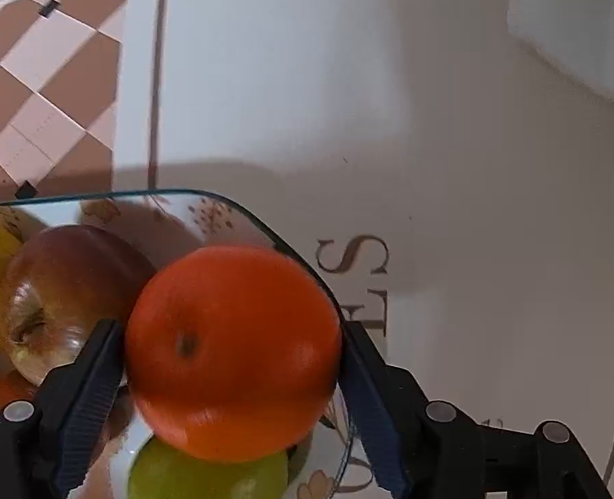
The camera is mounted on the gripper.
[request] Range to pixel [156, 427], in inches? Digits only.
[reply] 3.9
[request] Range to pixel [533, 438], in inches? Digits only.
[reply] 2.9
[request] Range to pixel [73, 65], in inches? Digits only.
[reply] 7.3
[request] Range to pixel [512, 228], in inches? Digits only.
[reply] 6.1
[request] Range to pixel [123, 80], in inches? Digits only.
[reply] 7.1
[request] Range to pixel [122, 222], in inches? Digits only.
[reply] 6.1
